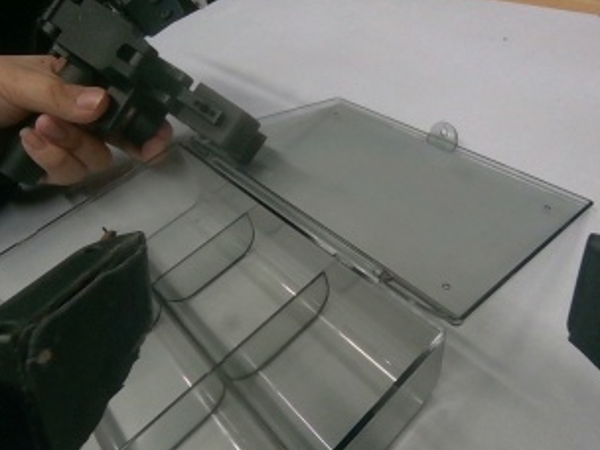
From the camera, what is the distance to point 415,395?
14.9 centimetres

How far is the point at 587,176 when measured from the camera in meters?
0.225

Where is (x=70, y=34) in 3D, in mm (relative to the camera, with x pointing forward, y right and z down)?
(221, -117, -97)

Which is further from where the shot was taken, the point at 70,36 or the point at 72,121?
the point at 72,121

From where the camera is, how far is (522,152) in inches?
9.70

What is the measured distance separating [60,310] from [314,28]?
0.417 m

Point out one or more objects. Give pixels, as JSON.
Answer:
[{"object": "clear compartment box", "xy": [224, 322]}]

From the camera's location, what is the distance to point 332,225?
24.0 centimetres

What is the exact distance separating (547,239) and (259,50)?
1.038 ft

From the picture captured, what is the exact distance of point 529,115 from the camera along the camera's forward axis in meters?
0.268

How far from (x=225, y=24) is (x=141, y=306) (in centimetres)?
46.2

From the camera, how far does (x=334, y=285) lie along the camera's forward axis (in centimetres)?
21.0

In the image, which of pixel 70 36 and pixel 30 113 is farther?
pixel 30 113

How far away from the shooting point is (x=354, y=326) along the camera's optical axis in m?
0.195

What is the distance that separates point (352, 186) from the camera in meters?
0.258

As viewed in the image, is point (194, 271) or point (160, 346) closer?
point (160, 346)

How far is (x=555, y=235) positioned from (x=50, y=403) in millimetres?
215

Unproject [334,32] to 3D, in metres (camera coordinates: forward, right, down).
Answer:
(0.406, 0.033, -0.183)
